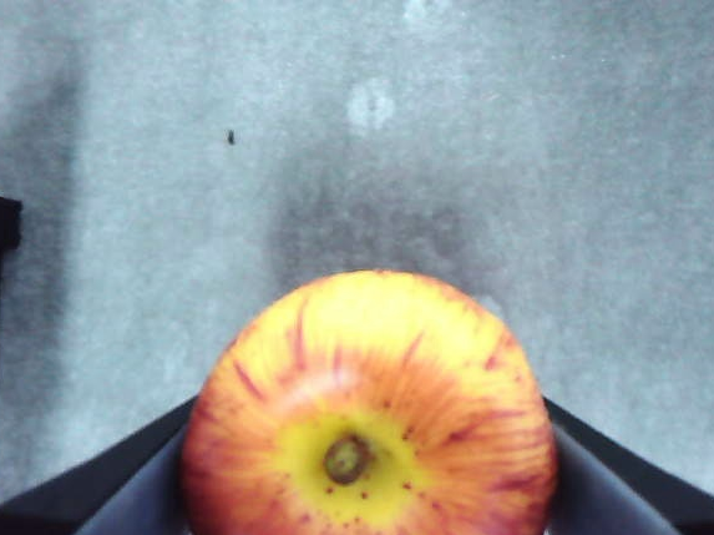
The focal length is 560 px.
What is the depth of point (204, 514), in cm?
9.4
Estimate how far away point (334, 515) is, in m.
0.088
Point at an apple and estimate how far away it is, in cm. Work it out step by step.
Pixel: (371, 417)
Edges: (186, 434), (552, 434)
Size in the image = 552 − 186 = 366 px
Actual size ≈ 6.4 cm
Depth = focal length × actual size / size in the image = 560 × 6.4 / 366 = 9.8 cm
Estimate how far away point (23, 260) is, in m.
0.169
